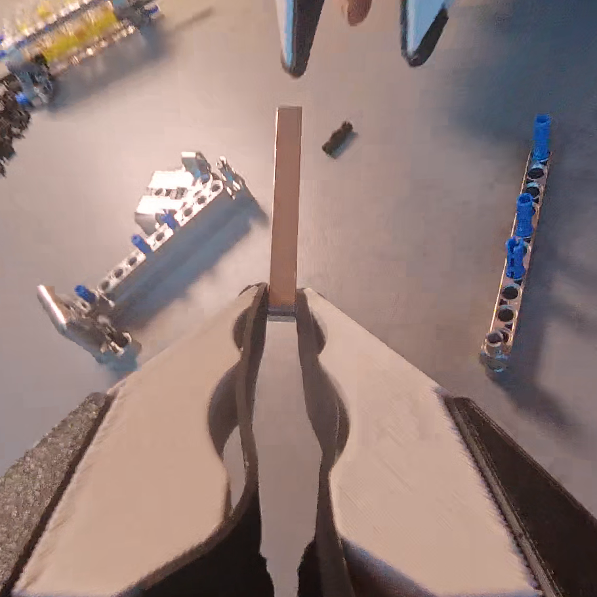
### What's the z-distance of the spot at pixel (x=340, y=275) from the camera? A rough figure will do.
It's roughly 8 inches from the lens.

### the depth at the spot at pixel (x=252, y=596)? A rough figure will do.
I'd say 6 inches.

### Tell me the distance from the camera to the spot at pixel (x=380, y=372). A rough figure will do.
The spot at pixel (x=380, y=372) sits about 4 inches away.

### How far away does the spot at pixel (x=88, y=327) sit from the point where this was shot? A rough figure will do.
The camera is 8 inches from the spot at pixel (x=88, y=327).

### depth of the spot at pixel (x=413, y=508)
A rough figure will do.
Approximately 3 inches.

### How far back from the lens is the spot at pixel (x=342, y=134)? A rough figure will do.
Somewhere near 9 inches.

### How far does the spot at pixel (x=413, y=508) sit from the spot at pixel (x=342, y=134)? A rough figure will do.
8 inches or so.

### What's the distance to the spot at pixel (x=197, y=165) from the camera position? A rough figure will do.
Approximately 10 inches.

